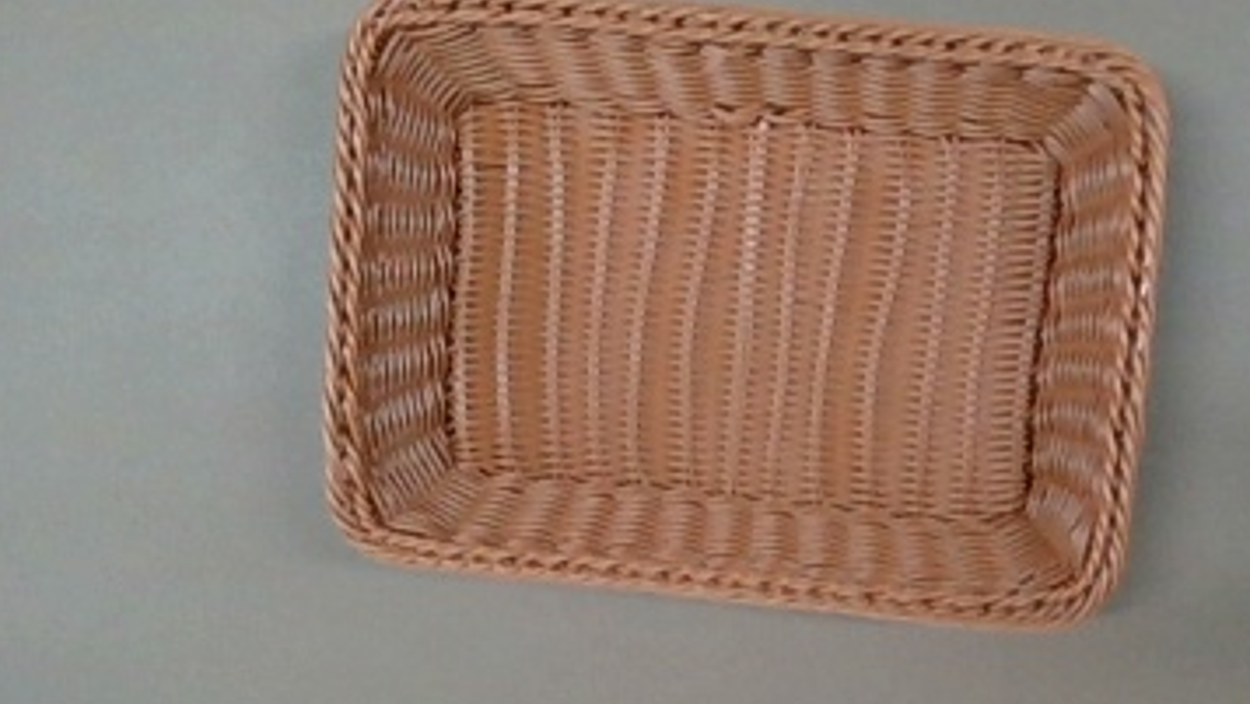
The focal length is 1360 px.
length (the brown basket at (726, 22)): 14 inches.
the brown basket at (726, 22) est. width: 10 inches.
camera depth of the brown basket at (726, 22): 22 inches.
